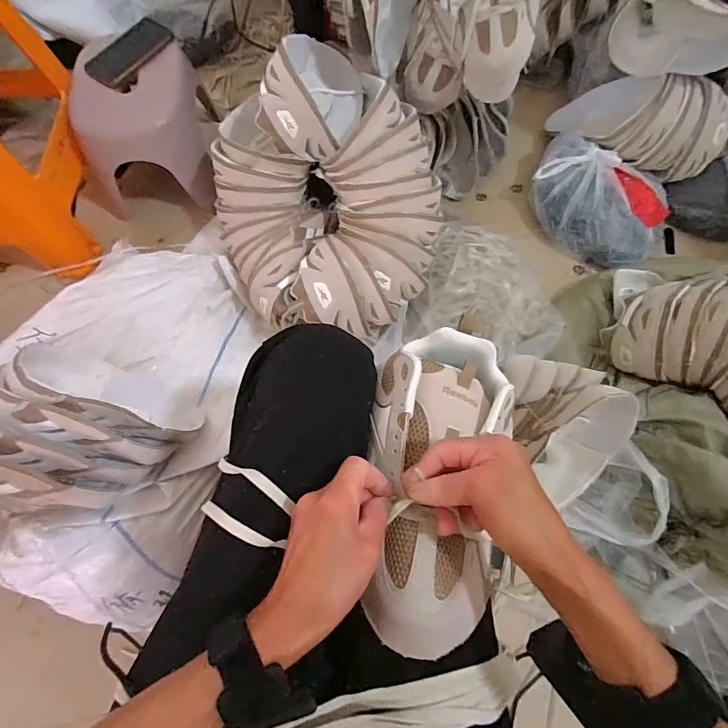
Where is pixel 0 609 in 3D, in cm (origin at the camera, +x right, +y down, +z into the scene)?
(-51.4, 34.8, 59.5)

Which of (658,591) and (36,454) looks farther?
(658,591)

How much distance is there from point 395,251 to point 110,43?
0.647 m

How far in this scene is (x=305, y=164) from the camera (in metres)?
0.677

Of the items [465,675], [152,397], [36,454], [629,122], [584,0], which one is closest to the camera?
[465,675]

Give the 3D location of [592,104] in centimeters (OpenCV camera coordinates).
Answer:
(47.3, -53.8, 87.0)

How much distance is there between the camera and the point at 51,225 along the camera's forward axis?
80.1 cm

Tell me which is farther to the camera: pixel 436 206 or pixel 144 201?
pixel 144 201

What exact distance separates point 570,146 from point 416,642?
2.848 feet

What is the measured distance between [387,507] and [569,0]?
1.071m

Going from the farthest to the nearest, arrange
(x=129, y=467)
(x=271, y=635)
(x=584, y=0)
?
(x=584, y=0)
(x=129, y=467)
(x=271, y=635)

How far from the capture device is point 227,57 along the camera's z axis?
102.0cm

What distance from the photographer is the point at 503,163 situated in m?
0.900

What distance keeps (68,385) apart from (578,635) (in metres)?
0.665

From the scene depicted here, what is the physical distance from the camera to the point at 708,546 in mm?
537

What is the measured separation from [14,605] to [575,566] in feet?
2.465

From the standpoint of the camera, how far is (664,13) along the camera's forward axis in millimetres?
699

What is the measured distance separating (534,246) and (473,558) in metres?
0.716

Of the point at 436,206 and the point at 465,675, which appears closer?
the point at 465,675

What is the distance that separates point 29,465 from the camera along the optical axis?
501mm

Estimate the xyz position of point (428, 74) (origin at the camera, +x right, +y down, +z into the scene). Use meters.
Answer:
(0.107, -0.479, 0.697)

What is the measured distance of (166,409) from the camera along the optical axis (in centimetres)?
62.6

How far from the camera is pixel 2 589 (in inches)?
23.38
